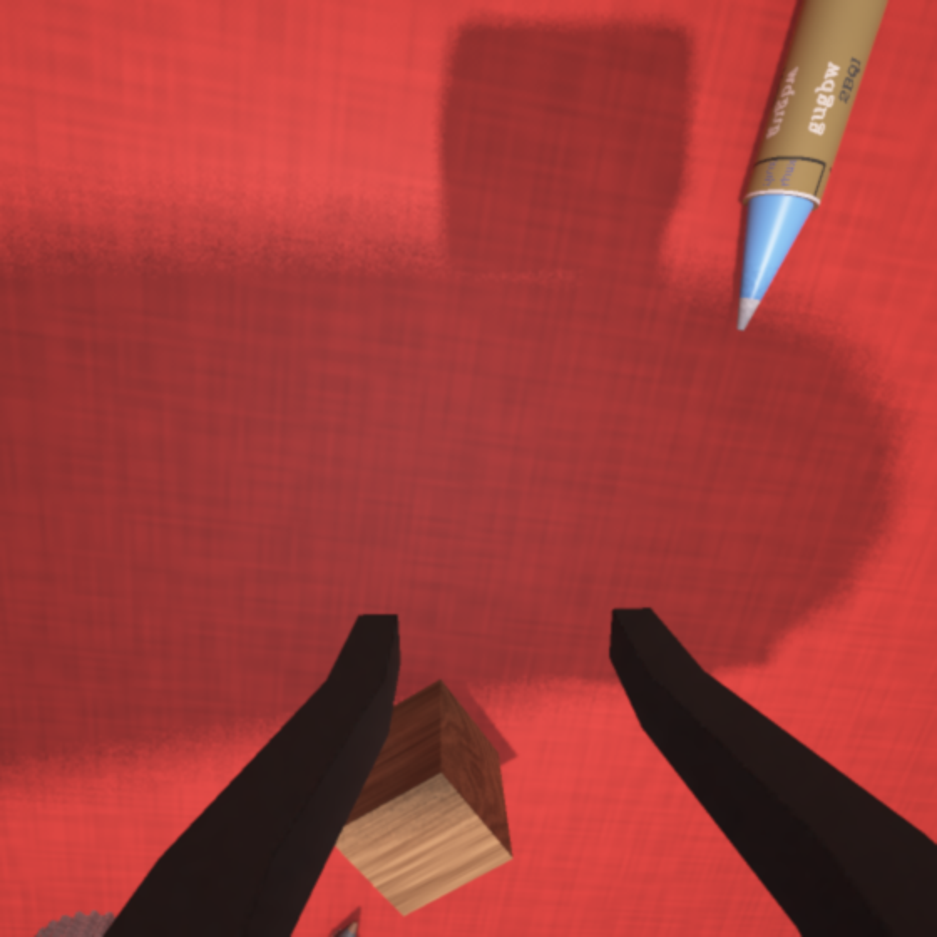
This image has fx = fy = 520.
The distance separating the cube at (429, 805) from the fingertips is 4 centimetres.
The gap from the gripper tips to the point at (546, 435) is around 5 centimetres.
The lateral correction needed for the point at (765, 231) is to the right.
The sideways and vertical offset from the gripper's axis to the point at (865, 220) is 8 centimetres to the right and 9 centimetres up.
